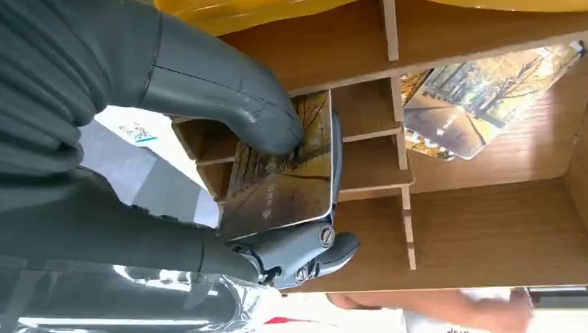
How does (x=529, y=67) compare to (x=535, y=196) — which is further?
(x=535, y=196)

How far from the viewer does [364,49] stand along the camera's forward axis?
5.26 inches

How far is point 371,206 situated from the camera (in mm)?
254

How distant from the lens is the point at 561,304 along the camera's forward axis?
199.9 centimetres

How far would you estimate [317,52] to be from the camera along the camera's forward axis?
14.2 cm

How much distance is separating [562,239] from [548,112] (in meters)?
0.084

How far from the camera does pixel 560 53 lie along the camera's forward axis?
0.506 feet

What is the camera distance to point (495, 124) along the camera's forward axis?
0.604 ft

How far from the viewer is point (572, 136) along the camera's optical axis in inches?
7.40

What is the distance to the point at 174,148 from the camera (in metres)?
0.316

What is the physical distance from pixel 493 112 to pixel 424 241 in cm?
10.0

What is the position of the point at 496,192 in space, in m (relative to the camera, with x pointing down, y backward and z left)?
(0.019, -0.224, -0.148)

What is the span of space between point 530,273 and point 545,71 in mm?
123

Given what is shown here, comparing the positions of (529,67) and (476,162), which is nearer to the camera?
(529,67)

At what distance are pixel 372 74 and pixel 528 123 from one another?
0.125 m

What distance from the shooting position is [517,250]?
20.1 cm

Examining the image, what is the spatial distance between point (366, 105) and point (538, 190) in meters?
0.157

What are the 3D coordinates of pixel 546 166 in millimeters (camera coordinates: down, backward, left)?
(0, -207, -171)

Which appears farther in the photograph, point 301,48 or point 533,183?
point 533,183

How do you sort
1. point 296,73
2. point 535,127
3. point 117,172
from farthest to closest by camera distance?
point 117,172 → point 535,127 → point 296,73

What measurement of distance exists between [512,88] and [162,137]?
0.242 m

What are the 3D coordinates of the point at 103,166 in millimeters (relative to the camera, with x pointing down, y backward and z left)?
(2, -1945, 1206)

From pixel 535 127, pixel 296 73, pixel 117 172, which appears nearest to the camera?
pixel 296 73
